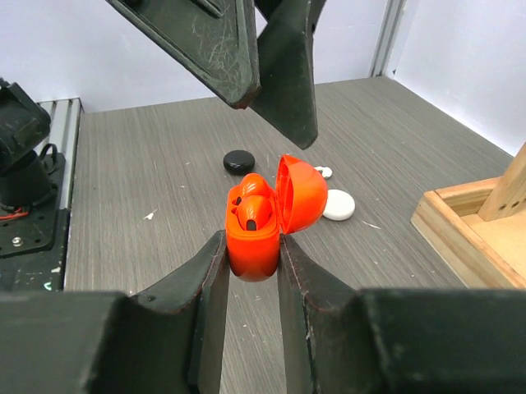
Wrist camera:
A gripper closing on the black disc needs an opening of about 4.6 cm.
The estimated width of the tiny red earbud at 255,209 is 1.3 cm.
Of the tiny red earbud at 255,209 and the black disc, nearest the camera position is the tiny red earbud.
